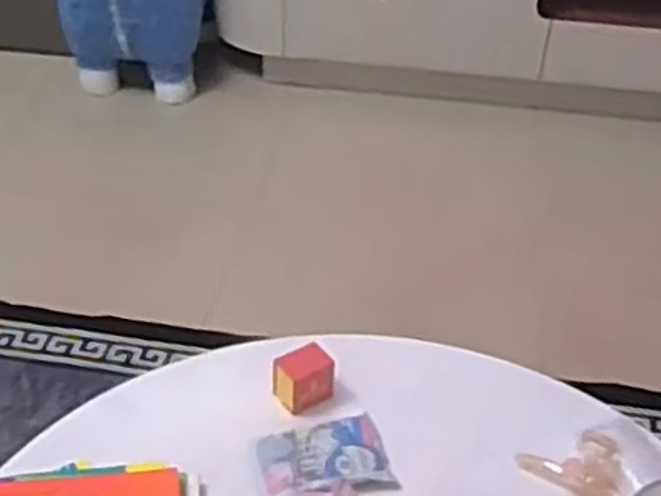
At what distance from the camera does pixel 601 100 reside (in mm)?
2302

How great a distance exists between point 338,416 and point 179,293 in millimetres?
840

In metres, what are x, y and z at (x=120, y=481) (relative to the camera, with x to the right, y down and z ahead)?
(-0.194, 0.216, 0.836)

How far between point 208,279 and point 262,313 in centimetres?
12.1

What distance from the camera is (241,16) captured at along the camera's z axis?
2.385m

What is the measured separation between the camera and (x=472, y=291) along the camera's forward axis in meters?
1.809

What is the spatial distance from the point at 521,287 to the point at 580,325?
142mm

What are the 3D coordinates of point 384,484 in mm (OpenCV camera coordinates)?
(52, 231, 891)

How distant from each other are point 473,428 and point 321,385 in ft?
0.544

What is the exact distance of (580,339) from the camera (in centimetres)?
169.5

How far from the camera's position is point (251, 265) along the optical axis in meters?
1.771

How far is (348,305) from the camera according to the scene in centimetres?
176.3

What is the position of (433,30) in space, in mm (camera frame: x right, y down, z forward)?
(236, -496, 2242)

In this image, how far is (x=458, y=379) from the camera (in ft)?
3.348

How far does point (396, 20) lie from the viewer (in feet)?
7.399

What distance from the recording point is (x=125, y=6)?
2.137 meters
